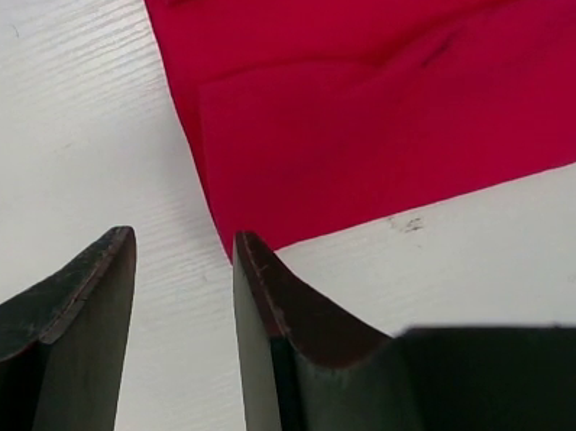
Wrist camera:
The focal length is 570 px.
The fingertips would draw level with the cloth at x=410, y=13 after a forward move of 141 mm.
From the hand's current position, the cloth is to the right.
